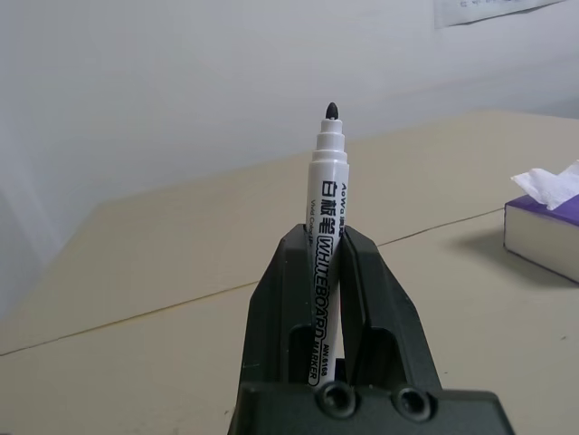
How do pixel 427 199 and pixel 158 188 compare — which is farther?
pixel 158 188

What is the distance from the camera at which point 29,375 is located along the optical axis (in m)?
0.361

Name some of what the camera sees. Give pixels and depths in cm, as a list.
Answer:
- white marker [324, 246]: 12.1 cm

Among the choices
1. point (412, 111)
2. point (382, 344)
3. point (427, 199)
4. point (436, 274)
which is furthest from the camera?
point (412, 111)

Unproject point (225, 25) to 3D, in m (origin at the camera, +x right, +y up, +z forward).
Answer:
(-0.167, 0.507, 0.924)

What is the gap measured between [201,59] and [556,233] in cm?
88.3

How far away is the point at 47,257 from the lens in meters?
0.985

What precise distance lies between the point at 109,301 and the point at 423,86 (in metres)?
1.054

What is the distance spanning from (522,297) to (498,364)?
0.309 feet

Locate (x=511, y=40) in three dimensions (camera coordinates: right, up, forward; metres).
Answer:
(0.713, 0.578, 1.135)

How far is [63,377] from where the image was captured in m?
0.350

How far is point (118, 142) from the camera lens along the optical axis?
943 millimetres

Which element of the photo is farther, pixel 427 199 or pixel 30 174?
pixel 30 174

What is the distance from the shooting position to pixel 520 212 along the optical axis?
37.4cm

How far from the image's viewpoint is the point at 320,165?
4.85 inches

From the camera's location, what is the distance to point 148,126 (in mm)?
949

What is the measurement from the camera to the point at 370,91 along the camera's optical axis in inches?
42.10

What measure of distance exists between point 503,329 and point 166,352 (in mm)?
317
